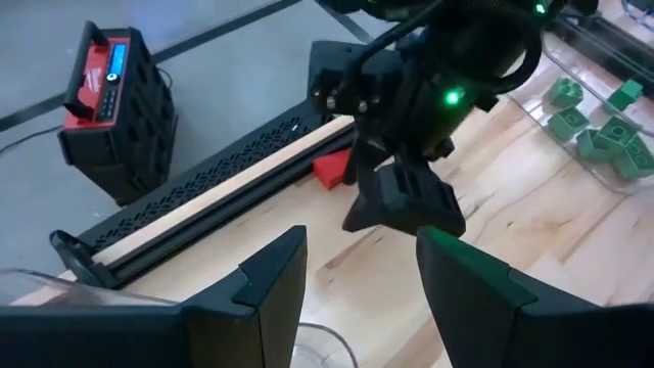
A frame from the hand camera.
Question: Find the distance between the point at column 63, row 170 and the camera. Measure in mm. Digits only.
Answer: 1291

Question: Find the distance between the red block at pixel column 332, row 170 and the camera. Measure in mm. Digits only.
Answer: 362

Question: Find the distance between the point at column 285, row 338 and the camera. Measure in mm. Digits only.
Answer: 84

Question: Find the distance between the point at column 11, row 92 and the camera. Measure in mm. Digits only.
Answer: 1458

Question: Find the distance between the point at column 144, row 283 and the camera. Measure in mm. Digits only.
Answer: 310

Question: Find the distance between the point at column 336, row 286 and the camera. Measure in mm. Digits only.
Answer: 323

